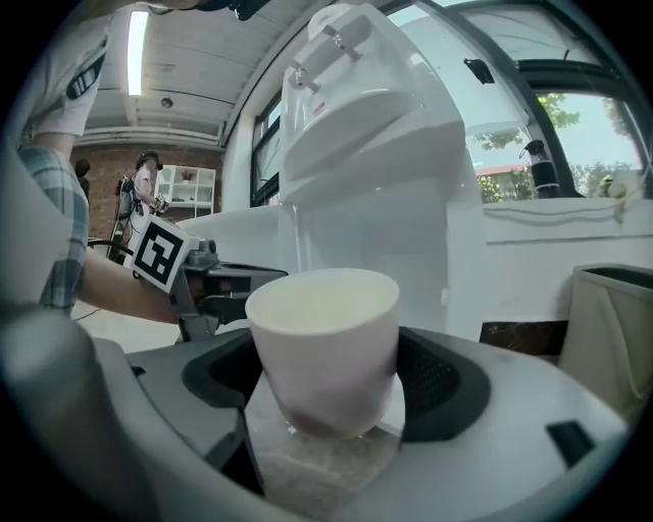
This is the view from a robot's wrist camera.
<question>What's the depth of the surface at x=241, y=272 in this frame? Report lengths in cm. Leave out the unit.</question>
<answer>16.8</answer>
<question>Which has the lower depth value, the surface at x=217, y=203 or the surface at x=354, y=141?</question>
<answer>surface at x=354, y=141</answer>
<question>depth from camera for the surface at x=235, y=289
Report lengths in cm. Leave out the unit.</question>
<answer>16.2</answer>
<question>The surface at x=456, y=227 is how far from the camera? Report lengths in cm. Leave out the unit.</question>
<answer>14.2</answer>
